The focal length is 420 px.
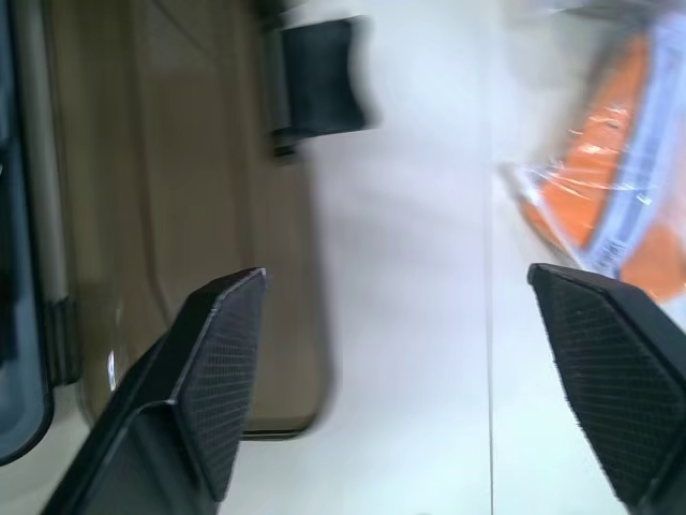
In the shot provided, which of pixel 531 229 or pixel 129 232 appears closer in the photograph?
pixel 129 232

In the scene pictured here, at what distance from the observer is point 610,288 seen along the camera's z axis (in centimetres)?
7.5

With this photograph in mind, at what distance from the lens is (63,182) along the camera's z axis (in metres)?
0.167

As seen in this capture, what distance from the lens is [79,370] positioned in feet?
0.544

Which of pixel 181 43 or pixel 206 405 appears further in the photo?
pixel 181 43

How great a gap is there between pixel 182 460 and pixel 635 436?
7.0cm

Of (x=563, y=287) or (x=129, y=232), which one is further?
(x=129, y=232)

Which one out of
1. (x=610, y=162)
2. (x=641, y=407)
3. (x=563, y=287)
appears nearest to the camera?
(x=641, y=407)

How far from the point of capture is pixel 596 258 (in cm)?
27.6

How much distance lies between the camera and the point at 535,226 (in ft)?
0.951

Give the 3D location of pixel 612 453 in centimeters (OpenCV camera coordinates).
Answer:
(4.7, 3.3, 7.1)

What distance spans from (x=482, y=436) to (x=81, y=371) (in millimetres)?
221

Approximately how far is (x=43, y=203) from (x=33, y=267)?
0.025 meters

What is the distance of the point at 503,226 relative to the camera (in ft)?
0.962

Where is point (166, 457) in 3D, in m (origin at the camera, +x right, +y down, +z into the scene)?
(-0.025, 0.029, 0.061)

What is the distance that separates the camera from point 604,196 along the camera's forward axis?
280 mm

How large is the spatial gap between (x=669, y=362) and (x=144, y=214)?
0.181 meters

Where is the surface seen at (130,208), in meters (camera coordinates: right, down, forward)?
(-0.088, -0.021, 0.179)

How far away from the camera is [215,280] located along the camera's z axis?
93 millimetres

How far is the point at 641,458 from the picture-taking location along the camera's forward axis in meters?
0.064

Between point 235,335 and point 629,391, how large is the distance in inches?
2.65

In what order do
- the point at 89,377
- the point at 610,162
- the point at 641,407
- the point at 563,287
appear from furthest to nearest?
the point at 610,162 → the point at 89,377 → the point at 563,287 → the point at 641,407

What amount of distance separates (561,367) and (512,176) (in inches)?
9.28
